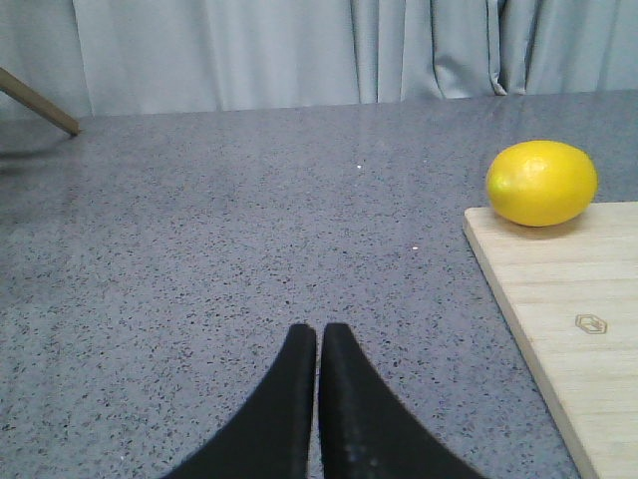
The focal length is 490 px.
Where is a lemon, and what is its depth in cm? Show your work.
Location: (541, 182)
Edges: (541, 140), (541, 226)
Apparent size = 226 - 140 = 86 px
Physical size: about 6.2 cm
Distance from the camera = focal length * physical size / apparent size = 490 * 6.2 / 86 = 35.3 cm
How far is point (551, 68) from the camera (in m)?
0.678
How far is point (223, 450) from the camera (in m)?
0.065
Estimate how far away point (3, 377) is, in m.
0.305
